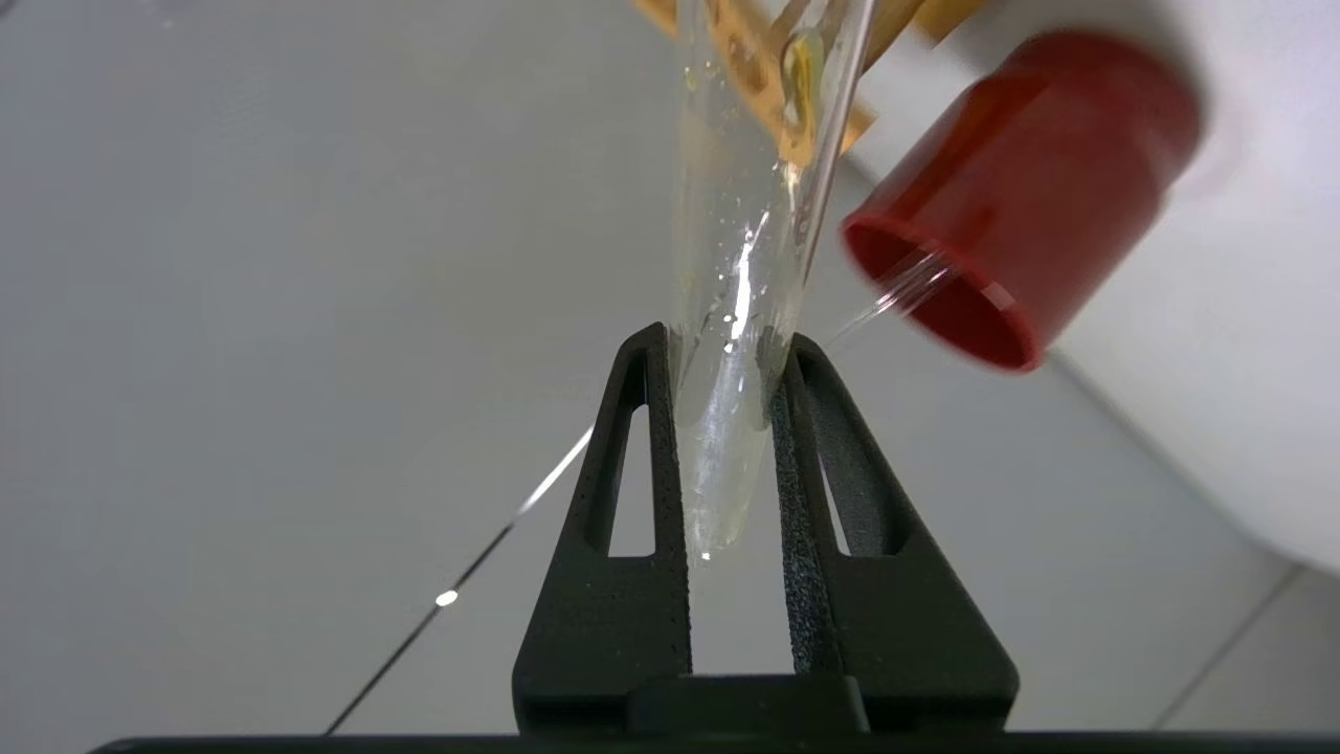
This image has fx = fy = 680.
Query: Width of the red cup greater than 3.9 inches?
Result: nope
